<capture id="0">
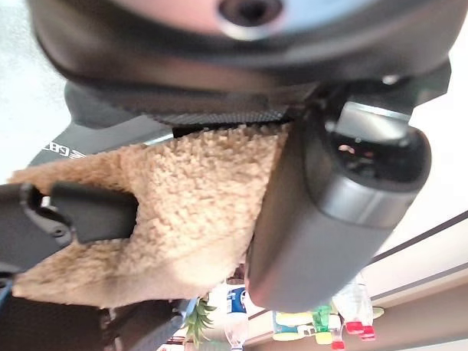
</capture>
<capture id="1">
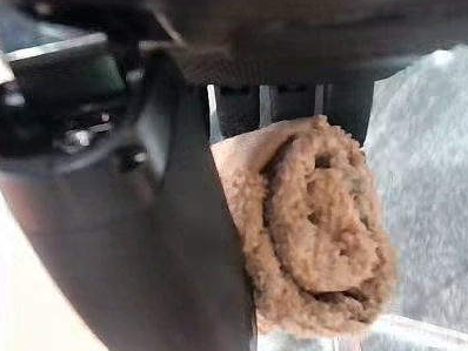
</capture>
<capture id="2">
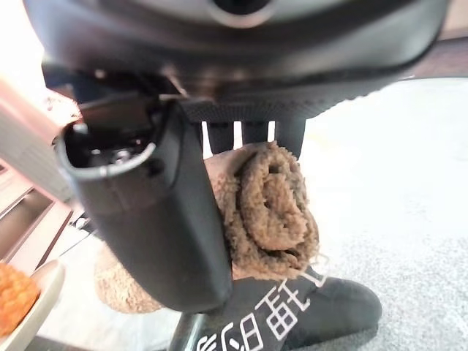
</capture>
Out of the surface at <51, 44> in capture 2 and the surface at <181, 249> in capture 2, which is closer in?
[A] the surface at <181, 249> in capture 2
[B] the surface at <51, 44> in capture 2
[B]
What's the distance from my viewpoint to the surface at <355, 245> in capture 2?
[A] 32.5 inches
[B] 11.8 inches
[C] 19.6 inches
[C]
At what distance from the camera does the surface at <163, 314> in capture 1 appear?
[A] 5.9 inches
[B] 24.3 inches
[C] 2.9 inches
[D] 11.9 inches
[C]
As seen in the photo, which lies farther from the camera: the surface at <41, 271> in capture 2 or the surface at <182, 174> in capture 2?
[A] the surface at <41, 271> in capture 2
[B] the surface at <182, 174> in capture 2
[A]
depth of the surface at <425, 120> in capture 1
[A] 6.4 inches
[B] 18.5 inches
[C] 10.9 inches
[B]
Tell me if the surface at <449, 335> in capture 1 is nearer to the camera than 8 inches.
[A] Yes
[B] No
[B]
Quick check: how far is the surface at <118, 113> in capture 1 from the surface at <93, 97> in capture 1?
0.2 inches.
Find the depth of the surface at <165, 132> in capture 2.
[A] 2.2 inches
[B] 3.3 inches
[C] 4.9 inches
[A]
